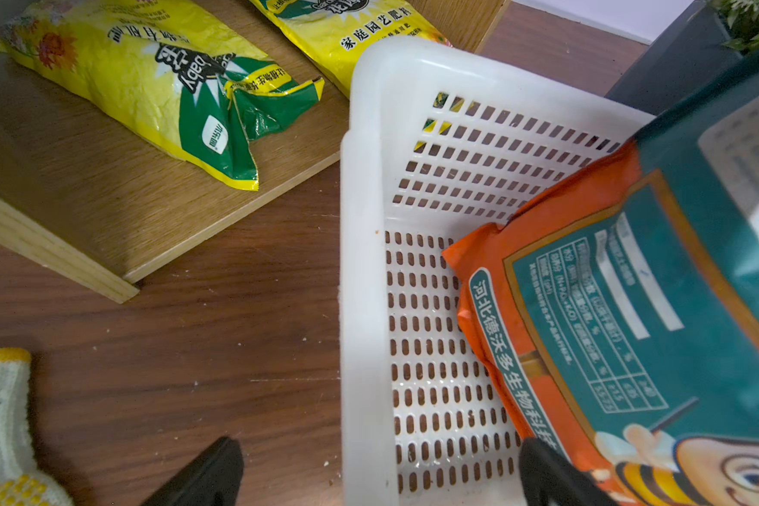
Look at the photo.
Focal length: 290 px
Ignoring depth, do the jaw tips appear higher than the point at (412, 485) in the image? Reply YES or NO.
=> YES
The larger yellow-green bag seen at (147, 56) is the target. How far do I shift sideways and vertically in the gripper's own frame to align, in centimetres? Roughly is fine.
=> left by 12 centimetres and up by 11 centimetres
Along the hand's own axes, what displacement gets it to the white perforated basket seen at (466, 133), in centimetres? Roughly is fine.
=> right by 5 centimetres, up by 8 centimetres and forward by 12 centimetres
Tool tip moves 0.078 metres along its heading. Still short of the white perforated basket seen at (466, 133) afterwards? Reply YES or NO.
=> YES
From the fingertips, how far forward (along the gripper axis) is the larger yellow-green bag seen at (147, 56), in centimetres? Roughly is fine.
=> approx. 12 centimetres
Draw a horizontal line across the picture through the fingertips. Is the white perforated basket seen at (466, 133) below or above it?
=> above
